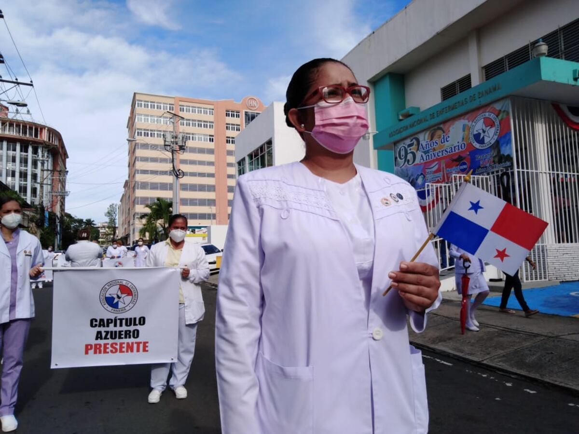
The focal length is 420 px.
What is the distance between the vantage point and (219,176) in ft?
239

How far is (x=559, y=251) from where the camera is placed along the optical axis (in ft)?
34.8

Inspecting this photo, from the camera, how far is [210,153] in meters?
72.8

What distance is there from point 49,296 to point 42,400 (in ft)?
36.2

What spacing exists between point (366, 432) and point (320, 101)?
1.18 metres

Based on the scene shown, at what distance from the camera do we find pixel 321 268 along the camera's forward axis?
1316 millimetres

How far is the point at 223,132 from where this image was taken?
73375mm

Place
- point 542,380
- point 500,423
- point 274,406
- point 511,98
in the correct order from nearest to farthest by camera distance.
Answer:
1. point 274,406
2. point 500,423
3. point 542,380
4. point 511,98

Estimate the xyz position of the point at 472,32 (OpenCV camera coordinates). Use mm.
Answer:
(5960, -6039, 13820)

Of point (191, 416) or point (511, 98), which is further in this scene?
point (511, 98)

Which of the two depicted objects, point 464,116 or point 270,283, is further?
point 464,116

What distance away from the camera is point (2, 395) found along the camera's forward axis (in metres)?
3.87

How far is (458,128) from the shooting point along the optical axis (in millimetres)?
12625

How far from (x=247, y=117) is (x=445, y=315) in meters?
71.7

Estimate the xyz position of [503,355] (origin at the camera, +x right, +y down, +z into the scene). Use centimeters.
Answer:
(274, 177, 543)

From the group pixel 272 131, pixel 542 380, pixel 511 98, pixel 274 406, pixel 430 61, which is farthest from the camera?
pixel 272 131

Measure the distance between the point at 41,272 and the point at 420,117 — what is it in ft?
40.3

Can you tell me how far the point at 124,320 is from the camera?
480 centimetres

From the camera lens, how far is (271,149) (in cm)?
2644

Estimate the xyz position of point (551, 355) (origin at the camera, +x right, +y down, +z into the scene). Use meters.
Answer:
(3.17, 1.68, 5.13)

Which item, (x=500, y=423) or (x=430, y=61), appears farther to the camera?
(x=430, y=61)

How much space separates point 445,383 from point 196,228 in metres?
37.3

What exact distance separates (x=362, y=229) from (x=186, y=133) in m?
72.1
